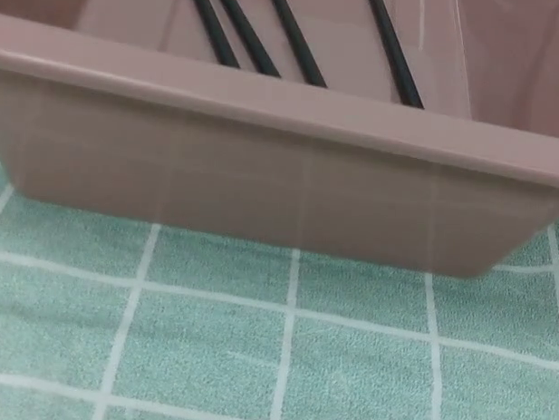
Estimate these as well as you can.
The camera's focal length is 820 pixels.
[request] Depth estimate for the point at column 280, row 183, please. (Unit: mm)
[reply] 241
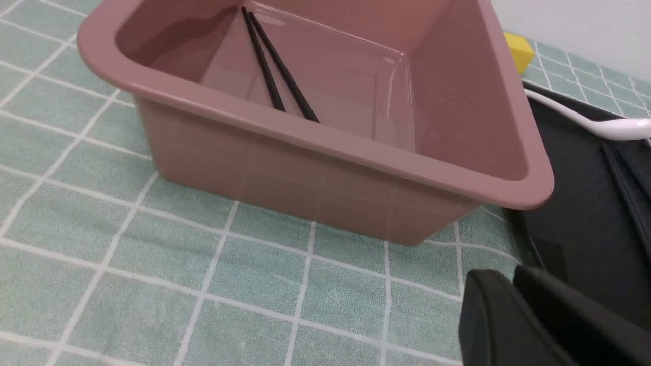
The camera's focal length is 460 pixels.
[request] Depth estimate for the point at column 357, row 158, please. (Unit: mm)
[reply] 199
